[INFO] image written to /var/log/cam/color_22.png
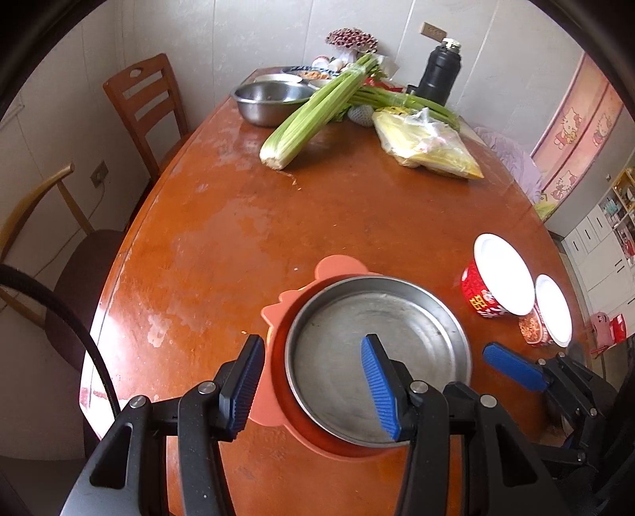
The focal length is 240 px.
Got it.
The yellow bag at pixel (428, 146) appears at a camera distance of 32.2 cm.
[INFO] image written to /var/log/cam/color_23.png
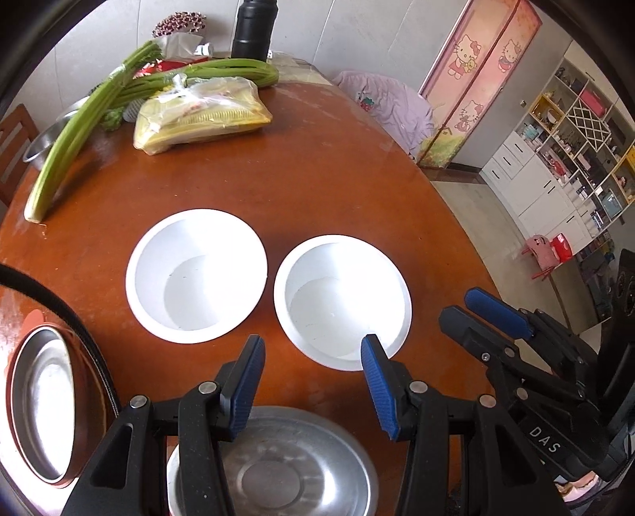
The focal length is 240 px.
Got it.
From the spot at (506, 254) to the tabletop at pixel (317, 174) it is 225.4 cm.
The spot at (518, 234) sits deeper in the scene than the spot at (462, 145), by 32.0 cm.
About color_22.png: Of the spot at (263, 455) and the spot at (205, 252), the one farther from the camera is the spot at (205, 252).
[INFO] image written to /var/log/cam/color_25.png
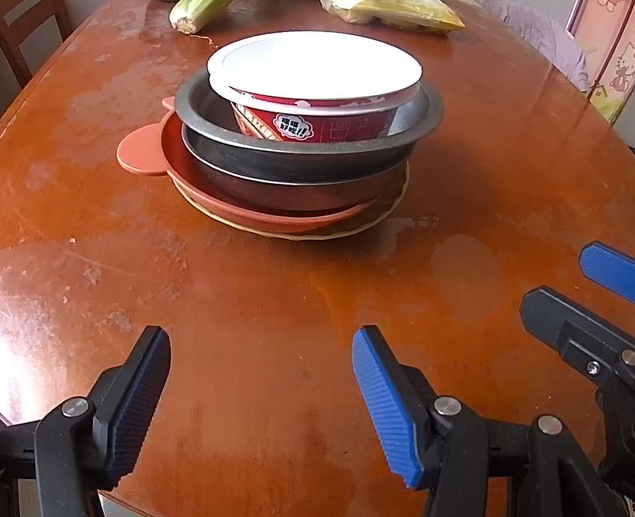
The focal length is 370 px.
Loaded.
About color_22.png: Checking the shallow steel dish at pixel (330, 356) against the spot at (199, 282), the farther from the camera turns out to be the spot at (199, 282).
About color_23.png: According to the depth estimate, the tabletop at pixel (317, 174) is 31.5 cm from the camera.
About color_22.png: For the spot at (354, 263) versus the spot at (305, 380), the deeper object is the spot at (354, 263).
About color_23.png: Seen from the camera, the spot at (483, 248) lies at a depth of 163.0 cm.
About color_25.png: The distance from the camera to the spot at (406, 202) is 25.1 cm.
